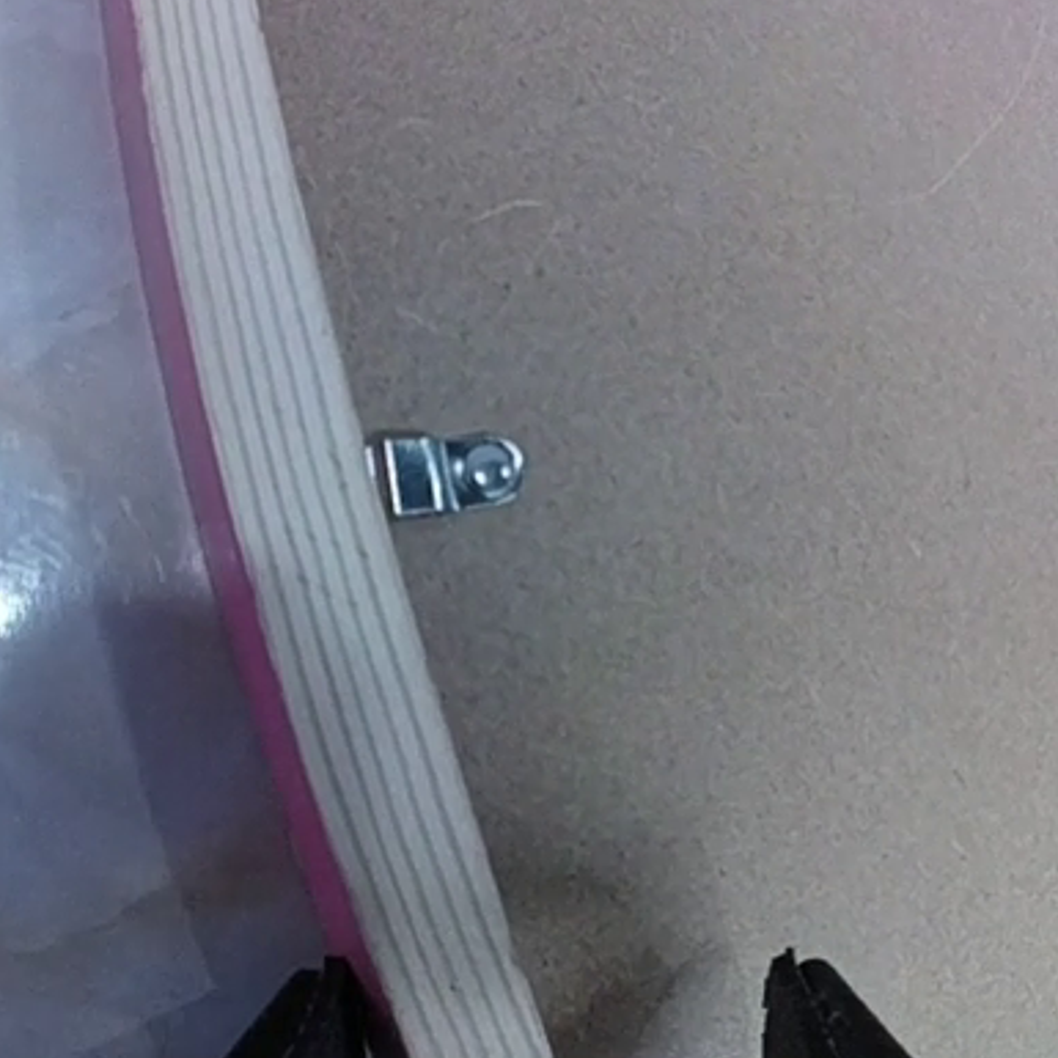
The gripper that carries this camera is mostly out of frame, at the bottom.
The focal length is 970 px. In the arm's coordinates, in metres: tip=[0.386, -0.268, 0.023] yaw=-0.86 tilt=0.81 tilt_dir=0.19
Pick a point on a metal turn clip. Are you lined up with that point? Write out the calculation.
Metal turn clip: at (446, 474)
Going straight down, the gripper lands at: (526, 993)
Offset right in the image ≈ -0.010 m
Offset up in the image ≈ 0.059 m
Image right, in the arm's axes = (cos(yaw), sin(yaw)) = (cos(-0.86), sin(-0.86)) = (0.652, -0.758)
Image up, in the arm's axes = (-sin(yaw), cos(yaw)) = (0.758, 0.652)
Move = offset right × image right + offset up × image up = -0.010 × (0.652, -0.758) + 0.059 × (0.758, 0.652) = (0.038, 0.046) m
Target = tip + move = (0.386, -0.268) + (0.038, 0.046) = (0.424, -0.222) m
Distance to move = √(0.038² + 0.046²) = 0.060 m
Lined up (within 0.02 m)? 0.060 ≥ 0.02, so no
